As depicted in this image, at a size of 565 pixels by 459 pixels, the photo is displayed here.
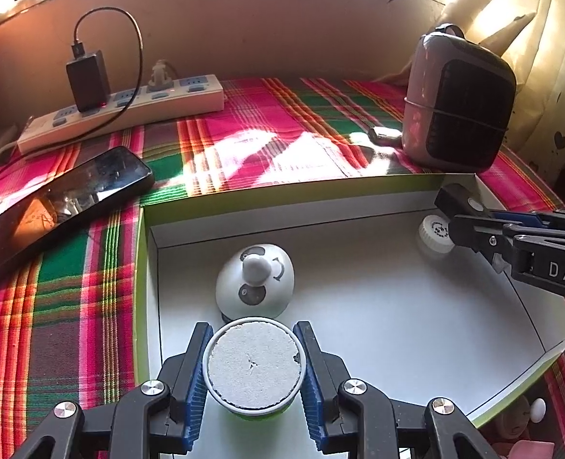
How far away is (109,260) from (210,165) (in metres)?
0.11

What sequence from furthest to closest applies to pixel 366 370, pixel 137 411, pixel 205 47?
pixel 205 47, pixel 366 370, pixel 137 411

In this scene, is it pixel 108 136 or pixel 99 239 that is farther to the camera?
pixel 108 136

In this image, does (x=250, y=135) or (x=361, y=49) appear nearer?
(x=250, y=135)

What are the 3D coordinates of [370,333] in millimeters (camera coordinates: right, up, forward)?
(46, -53, 142)

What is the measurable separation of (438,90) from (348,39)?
0.990 feet

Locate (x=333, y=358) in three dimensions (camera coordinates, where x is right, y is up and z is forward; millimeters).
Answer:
(17, -42, 90)

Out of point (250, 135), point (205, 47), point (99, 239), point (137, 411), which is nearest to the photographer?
point (137, 411)

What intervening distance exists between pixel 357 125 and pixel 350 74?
0.736ft

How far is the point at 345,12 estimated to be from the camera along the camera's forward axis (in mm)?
391

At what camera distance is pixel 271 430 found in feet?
0.34

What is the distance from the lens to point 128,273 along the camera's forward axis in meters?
0.15

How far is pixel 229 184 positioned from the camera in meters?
0.22

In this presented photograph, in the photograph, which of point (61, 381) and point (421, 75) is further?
point (421, 75)

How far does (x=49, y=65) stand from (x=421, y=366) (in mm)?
572

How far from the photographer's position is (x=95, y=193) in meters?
0.19

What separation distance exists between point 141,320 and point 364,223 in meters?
0.15

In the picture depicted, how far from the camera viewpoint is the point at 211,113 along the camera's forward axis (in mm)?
311

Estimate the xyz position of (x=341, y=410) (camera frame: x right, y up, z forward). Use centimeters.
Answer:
(1.8, -4.9, 7.1)

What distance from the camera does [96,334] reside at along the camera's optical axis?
12.7 cm

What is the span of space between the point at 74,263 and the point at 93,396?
8.9 cm

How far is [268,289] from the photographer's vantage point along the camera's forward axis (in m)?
0.13

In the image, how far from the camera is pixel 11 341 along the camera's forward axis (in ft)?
0.36
